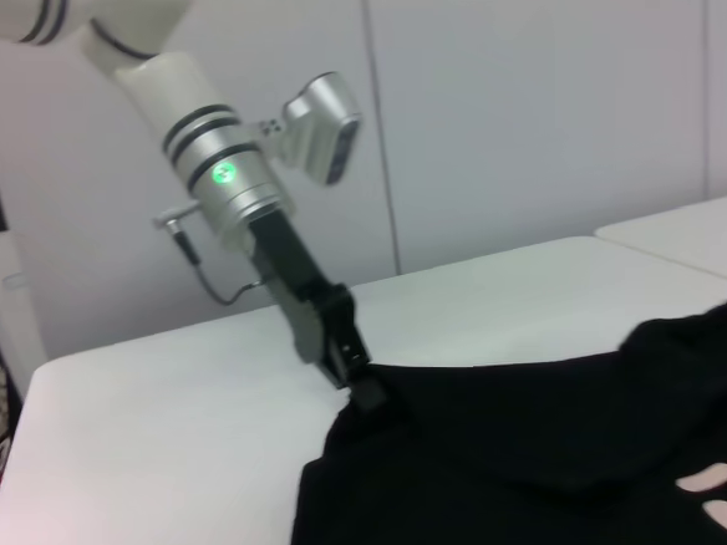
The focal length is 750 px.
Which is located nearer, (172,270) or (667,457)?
(667,457)

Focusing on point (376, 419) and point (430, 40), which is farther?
point (430, 40)

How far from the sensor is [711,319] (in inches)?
22.02

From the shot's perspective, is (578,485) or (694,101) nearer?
(578,485)

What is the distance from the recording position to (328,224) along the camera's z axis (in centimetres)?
85.0

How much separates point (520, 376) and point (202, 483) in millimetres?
223

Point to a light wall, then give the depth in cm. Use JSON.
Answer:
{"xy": [517, 105], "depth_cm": 85.4}

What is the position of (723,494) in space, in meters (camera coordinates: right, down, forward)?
(0.179, 0.110, 0.379)

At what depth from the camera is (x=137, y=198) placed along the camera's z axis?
78.9cm

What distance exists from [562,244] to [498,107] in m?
0.169

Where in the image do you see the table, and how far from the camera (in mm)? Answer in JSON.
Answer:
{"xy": [142, 442], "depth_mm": 544}

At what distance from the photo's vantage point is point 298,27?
2.553ft

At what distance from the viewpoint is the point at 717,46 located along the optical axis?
0.884m

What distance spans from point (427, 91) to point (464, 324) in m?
0.300

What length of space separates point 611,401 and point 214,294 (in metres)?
0.478

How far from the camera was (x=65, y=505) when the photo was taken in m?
0.477

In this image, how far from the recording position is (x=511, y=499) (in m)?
0.401

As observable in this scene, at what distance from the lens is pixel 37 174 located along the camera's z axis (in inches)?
29.92

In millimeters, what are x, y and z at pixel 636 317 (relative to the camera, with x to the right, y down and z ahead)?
(219, 36, 610)
